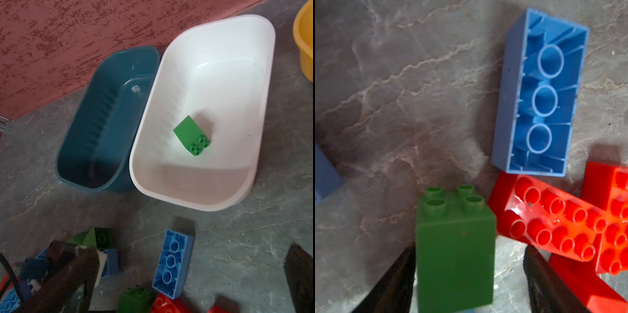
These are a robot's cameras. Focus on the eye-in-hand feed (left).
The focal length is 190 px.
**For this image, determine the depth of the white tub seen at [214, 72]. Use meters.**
0.309 meters

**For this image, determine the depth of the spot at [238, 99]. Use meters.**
0.269 meters

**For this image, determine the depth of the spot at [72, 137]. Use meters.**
0.383 meters

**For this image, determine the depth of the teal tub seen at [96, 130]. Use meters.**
0.412 meters

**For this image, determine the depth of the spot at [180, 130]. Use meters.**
0.272 meters

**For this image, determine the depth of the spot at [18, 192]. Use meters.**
0.545 meters

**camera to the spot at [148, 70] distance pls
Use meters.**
0.381 meters

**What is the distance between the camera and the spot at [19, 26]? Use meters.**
0.443 meters

